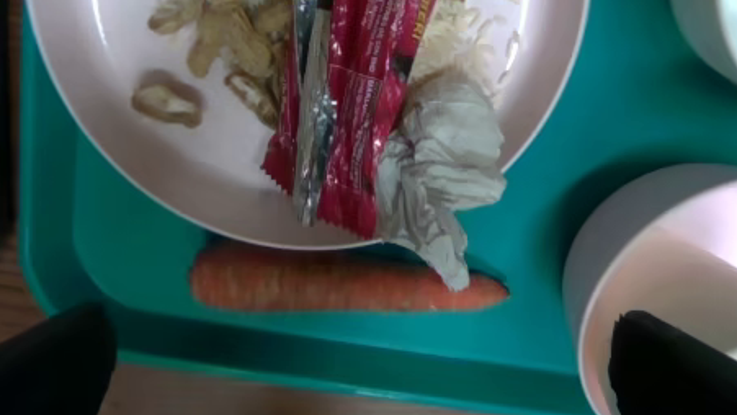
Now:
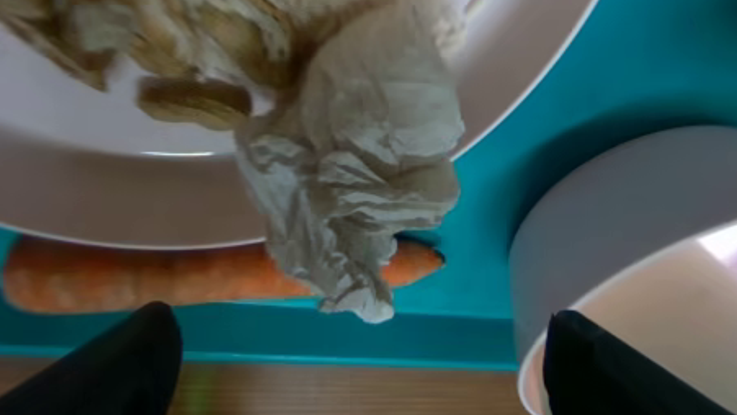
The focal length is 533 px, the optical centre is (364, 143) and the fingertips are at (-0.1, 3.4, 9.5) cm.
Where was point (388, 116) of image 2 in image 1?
[453, 121]
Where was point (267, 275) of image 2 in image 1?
[372, 282]
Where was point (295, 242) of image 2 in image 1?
[399, 214]
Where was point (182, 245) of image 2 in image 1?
[314, 246]
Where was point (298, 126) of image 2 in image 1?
[399, 136]
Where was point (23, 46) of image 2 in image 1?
[239, 104]
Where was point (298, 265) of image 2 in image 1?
[401, 229]
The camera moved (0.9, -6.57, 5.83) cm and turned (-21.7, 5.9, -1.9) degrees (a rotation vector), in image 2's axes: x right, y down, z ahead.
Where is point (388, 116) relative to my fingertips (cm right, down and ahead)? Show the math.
Same point in image 1: (453, 121)
Lens distortion: small
Without the rotation = (453, 121) rotated by (21.7, -5.9, 1.9) degrees = (407, -91)
Parallax in y = -91 - 116 = -207 px
Pixels from centre = -91 - 143 = -234 px
Depth = (focal length * move down - pixels from centre * move ahead) / parallax = (533 * (-6.57) - (-234) * 5.83) / (-207) = (-3501.81 - (-1364.22)) / (-207) = -2137.59 / (-207) = 10.3 cm
Right of the camera = (x - centre x) * depth / focal length = (388 - 364) * 10.3 / 533 = 0.5 cm
Down from the camera = (y - centre y) * depth / focal length = (116 - 143) * 10.3 / 533 = -0.5 cm
From the fingertips = (right, down, depth) - fingertips = (0.5, -0.5, 10.3) - (-0.1, 3.4, 9.5) = (0.6, -3.9, 0.8) cm
Would the fingertips close on that exact spot? no
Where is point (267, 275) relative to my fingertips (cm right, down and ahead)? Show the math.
Same point in image 1: (372, 282)
Lens distortion: small
Without the rotation = (372, 282) rotated by (21.7, -5.9, 1.9) degrees = (316, 76)
Parallax in y = 76 - 275 = -199 px
Pixels from centre = 76 - 143 = -67 px
Depth = (focal length * move down - pixels from centre * move ahead) / parallax = (533 * (-6.57) - (-67) * 5.83) / (-199) = (-3501.81 - (-390.61)) / (-199) = -3111.2 / (-199) = 15.6 cm
Right of the camera = (x - centre x) * depth / focal length = (267 - 364) * 15.6 / 533 = -2.8 cm
Down from the camera = (y - centre y) * depth / focal length = (275 - 143) * 15.6 / 533 = 3.9 cm
From the fingertips = (right, down, depth) - fingertips = (-2.8, 3.9, 15.6) - (-0.1, 3.4, 9.5) = (-2.7, 0.5, 6.1) cm
Would the fingertips close on that exact spot? no
